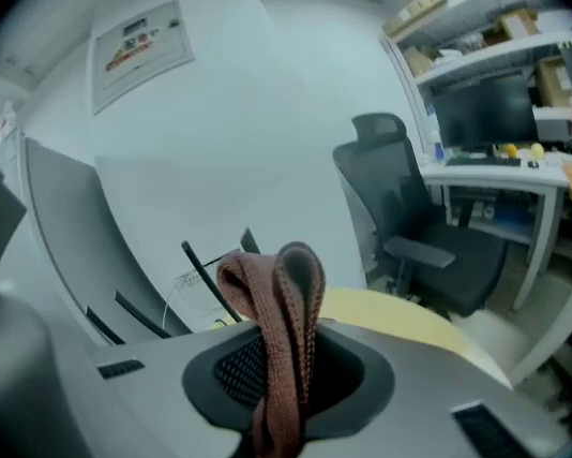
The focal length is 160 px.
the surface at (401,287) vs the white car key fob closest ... Not in frame
